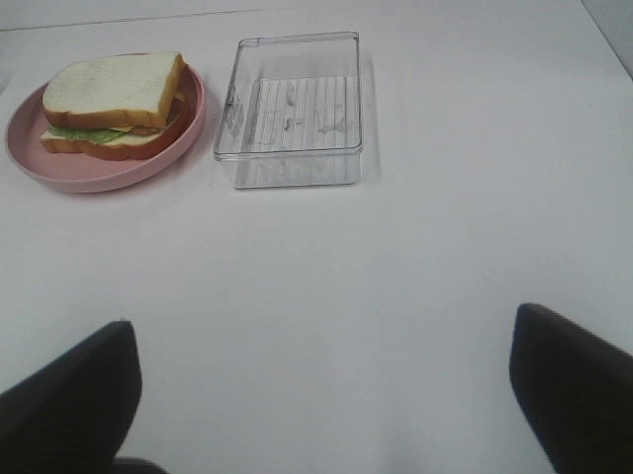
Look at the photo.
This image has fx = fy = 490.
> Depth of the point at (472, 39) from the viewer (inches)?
Close to 23.0 in.
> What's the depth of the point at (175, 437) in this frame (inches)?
The point at (175, 437) sits about 12.9 in away.
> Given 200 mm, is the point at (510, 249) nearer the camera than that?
No
